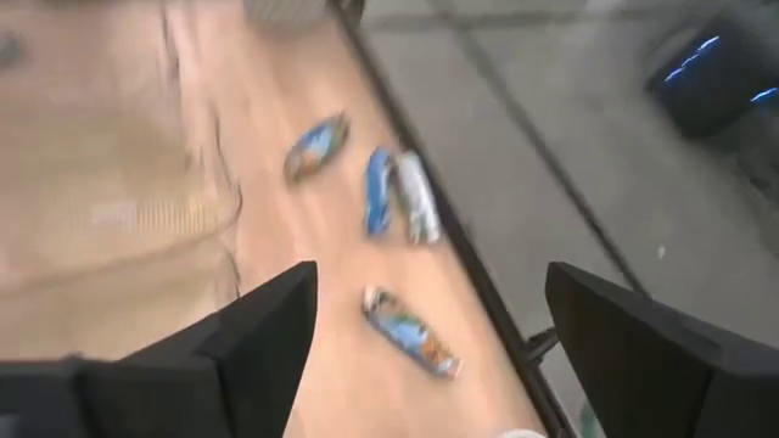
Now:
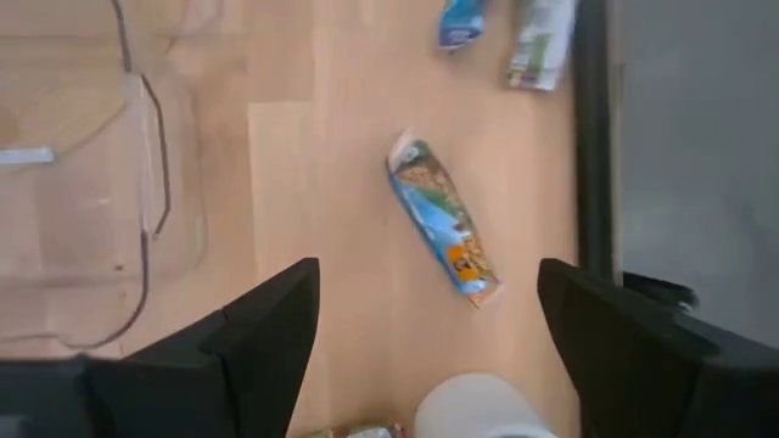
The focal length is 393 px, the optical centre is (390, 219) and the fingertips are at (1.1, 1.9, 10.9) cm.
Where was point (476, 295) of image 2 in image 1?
[448, 370]
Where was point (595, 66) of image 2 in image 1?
[454, 223]
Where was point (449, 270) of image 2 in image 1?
[425, 362]
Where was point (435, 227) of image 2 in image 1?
[407, 337]
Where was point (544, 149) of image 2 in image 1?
[448, 274]
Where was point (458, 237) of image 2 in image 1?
[423, 337]
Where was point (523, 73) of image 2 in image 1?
[420, 236]
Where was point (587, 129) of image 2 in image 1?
[468, 258]
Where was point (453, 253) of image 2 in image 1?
[424, 348]
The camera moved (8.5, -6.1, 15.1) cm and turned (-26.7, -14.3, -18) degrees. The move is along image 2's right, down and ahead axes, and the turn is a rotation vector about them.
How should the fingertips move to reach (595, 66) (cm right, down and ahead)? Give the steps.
Match in image 1: (454, 223)
Lens distortion: small
Corrected for the turn = (454, 223) rotated by (26.7, 14.3, 18) degrees = (601, 64)
Shift in x = 601 - 595 = 6 px, too small to triangulate
Depth by eye ≈ 29.3 cm
Right of the camera ≈ 15.5 cm
Down from the camera ≈ -11.6 cm
Offset = (right, down, depth) - fingertips = (15.5, -11.6, 29.3) - (1.1, 1.9, 10.9) = (14.4, -13.5, 18.4) cm
Between the fingers? no
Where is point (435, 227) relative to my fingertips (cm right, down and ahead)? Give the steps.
Match in image 1: (407, 337)
Lens distortion: small
Corrected for the turn = (407, 337) rotated by (26.7, 14.3, 18) degrees = (497, 168)
Shift in x = 497 - 435 = 62 px
Pixels from centre = 497 - 390 = 107 px
Depth = (focal length · move right - pixels from centre · move ahead) / shift = (393 · 8.5 - 107 · 15.1) / 62 = (3340.5 - 1615.7) / 62 = 1724.8 / 62 = 27.8 cm
Right of the camera = (x - centre x) · depth / focal length = (435 - 390) · 27.8 / 393 = 3.2 cm
Down from the camera = (y - centre y) · depth / focal length = (227 - 219) · 27.8 / 393 = 0.6 cm
Offset = (right, down, depth) - fingertips = (3.2, 0.6, 27.8) - (1.1, 1.9, 10.9) = (2.1, -1.3, 16.9) cm
Between the fingers? no
